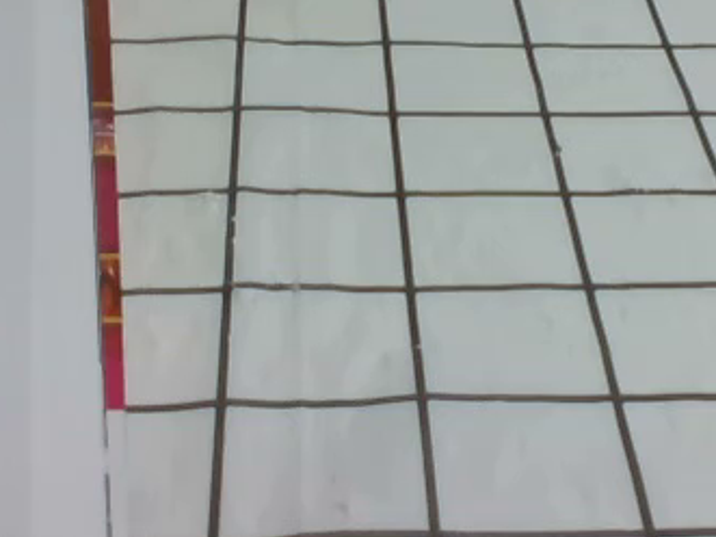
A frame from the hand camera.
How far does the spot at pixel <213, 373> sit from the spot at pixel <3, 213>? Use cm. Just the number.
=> 7.5
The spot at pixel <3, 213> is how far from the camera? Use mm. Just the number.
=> 357
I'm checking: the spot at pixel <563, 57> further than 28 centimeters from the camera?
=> Yes.
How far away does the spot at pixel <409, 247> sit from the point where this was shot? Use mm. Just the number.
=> 374
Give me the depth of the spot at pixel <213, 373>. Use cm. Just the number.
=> 33.3
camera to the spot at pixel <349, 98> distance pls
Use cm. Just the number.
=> 42.9
